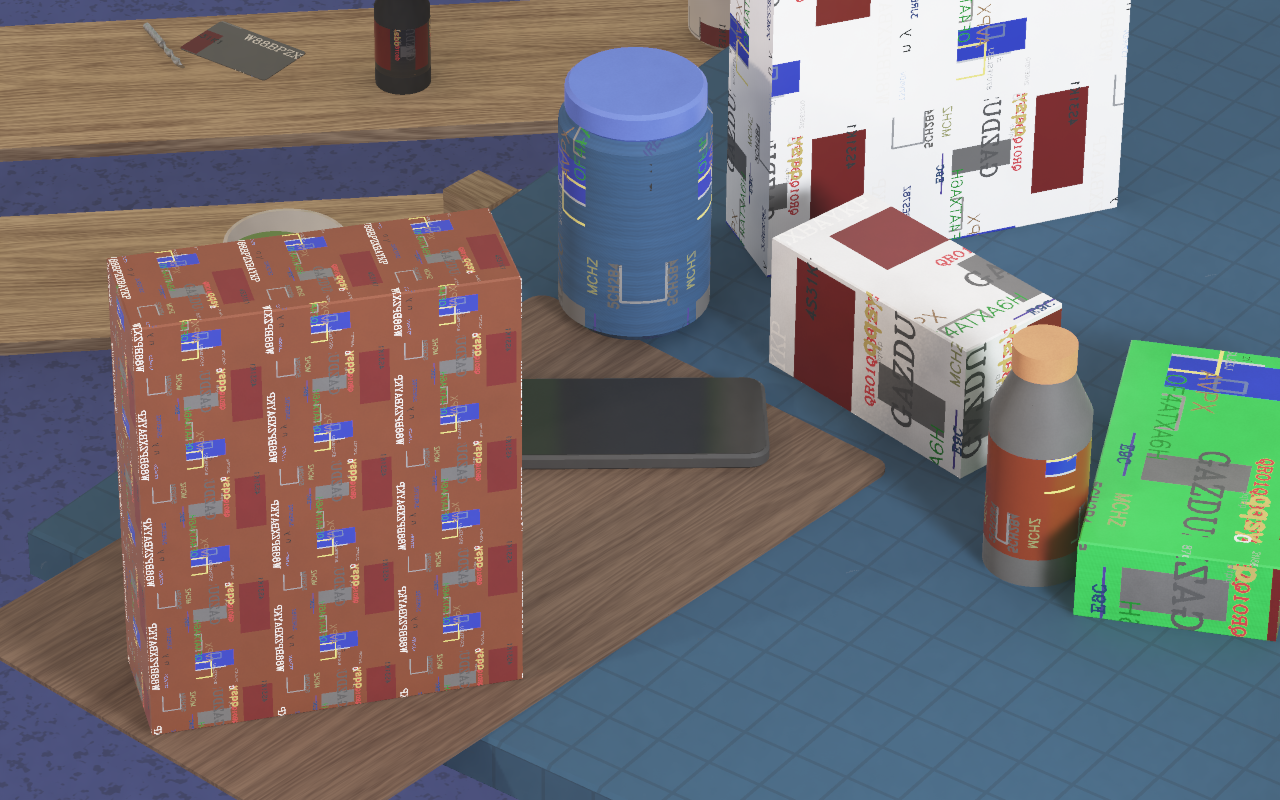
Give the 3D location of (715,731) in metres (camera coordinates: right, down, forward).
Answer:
(0.034, 0.148, 2.469)

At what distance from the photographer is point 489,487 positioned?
7.981 ft

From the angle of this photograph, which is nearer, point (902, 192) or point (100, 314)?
point (902, 192)

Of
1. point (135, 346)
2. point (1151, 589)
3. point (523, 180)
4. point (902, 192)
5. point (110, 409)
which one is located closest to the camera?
point (135, 346)

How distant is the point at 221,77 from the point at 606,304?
1.671 m

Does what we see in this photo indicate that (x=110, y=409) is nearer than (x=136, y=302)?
No

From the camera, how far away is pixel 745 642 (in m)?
2.525

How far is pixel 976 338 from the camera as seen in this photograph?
260.3 centimetres

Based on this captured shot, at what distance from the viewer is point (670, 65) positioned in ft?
8.848

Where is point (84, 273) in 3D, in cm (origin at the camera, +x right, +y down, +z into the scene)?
(-44.5, -10.1, 443.4)

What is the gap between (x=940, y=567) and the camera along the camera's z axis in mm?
2575

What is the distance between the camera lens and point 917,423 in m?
2.644

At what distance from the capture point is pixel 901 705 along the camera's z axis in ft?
8.157

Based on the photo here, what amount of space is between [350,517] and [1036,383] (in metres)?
0.325

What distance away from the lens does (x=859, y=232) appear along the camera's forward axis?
268.0 cm

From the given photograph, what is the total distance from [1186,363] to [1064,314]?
0.125 meters

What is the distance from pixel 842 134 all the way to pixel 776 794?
0.444m
